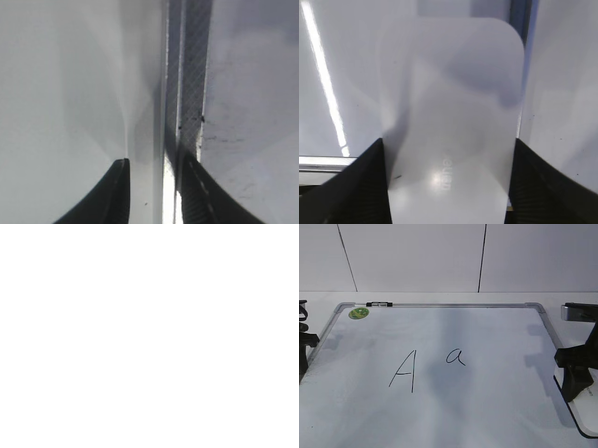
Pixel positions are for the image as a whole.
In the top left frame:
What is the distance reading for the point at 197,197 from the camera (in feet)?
0.298

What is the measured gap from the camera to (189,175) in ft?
0.338

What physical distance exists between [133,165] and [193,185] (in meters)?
0.043

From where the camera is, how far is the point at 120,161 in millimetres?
112

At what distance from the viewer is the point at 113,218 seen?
0.081 m

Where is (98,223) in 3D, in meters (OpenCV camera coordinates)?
(-0.013, 0.029, 0.072)

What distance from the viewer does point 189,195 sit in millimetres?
102

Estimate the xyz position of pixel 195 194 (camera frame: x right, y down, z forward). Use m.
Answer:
(0.015, 0.028, 0.093)

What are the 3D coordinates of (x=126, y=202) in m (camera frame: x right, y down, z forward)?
(-0.009, 0.034, 0.104)

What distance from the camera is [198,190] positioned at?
3.57 inches

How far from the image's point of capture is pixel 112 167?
0.348ft

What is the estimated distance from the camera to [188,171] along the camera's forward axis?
10.5cm

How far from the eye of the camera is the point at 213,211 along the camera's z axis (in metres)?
0.079
